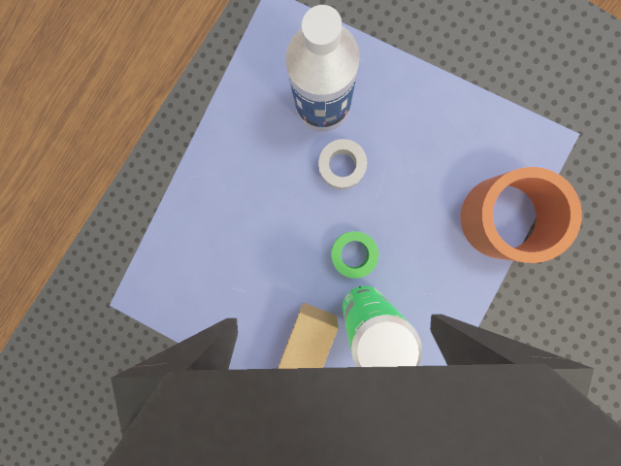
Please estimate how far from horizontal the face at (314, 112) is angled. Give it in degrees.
about 90 deg

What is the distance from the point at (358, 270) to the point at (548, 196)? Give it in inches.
about 9 inches

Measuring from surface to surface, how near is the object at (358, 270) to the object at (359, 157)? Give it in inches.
about 2 inches

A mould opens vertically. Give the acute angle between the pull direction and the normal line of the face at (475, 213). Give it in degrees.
about 90 deg

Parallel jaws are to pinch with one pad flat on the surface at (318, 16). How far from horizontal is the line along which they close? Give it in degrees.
about 90 deg

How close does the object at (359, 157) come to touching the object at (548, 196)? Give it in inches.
about 5 inches

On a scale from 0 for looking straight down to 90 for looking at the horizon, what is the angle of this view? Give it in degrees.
about 3 deg

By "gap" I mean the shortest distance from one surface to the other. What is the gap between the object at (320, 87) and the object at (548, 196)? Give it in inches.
about 7 inches

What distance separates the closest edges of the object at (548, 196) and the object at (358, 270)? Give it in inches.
about 4 inches

